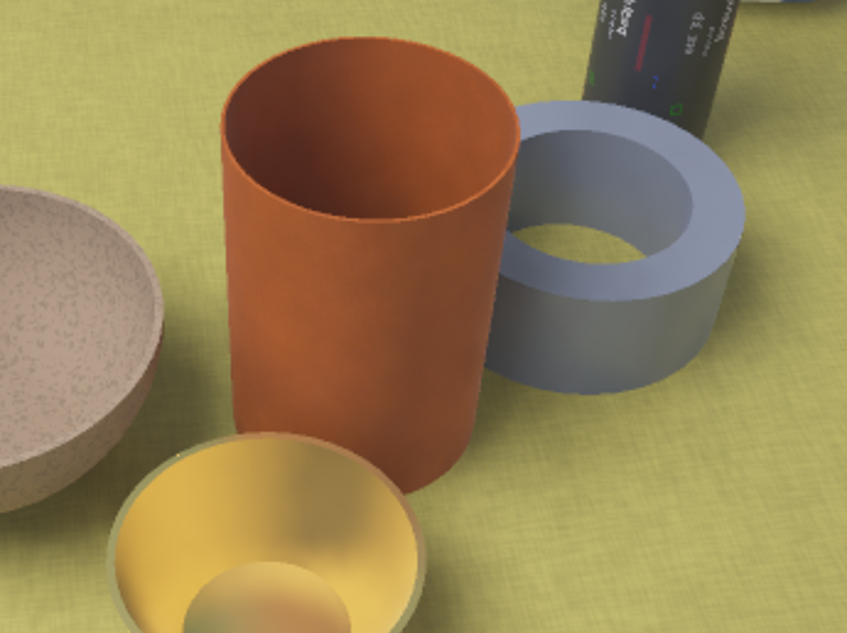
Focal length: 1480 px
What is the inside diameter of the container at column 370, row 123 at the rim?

Approx. 3 inches.

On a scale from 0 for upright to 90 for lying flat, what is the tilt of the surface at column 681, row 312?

Approx. 0°.

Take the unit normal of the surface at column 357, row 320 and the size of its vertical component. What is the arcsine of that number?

Approx. 0°.

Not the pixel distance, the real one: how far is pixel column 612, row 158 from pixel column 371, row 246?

Approx. 8 inches.

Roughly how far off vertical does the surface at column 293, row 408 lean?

Approx. 0°.

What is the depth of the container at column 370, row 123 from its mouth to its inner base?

Approx. 5 inches.

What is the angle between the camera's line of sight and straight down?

Approx. 46°.

